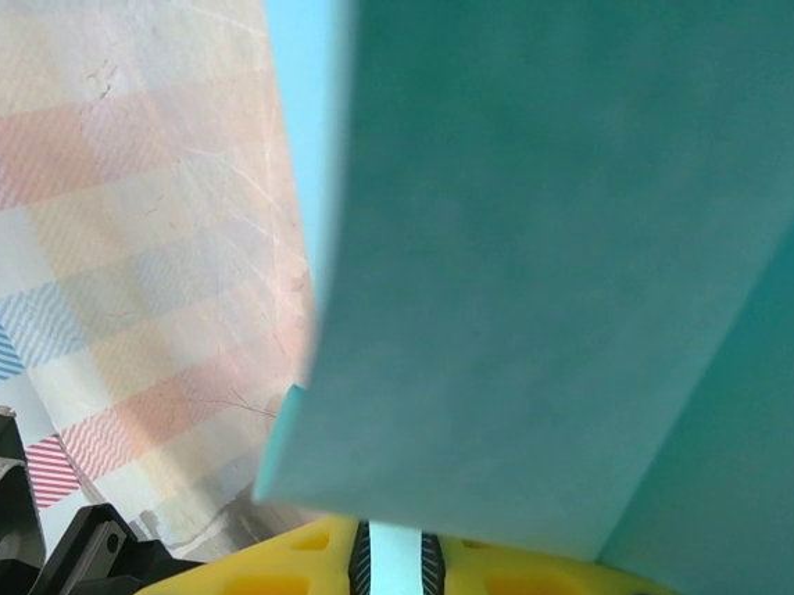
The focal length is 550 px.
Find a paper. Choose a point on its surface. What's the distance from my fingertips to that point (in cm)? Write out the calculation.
Where the fingertips would meet: pixel (395, 540), depth: about 9.3 cm
Paper: pixel (579, 176), depth: about 4.4 cm
Forward = object depth - fingertip depth = 4.4 - 9.3 = -4.9 cm
Right of the fingertips: about 1.4 cm
Down from the fingertips: about -4.8 cm
Straight-line distance = sqrt(forward^2 + right^2 + down^2) = sqrt((-4.9)^2 + 1.4^2 + (-4.8)^2) = 7.0 cm
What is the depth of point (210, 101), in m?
0.093
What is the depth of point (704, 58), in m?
0.038
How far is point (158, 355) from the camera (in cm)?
18.0
